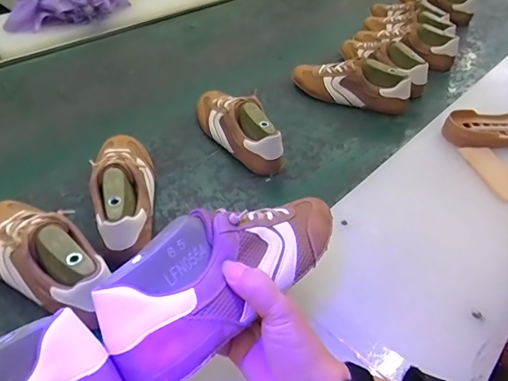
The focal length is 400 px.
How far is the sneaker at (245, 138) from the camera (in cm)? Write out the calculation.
Edges: (199, 97), (282, 165)
Real span parallel to the image plane: about 20.3 cm
Span in the image = sqrt((282 - 199)^2 + (165 - 97)^2) = 107 px
Depth = focal length * real span / span in the image = 400 * 20.3 / 107 = 75.9 cm
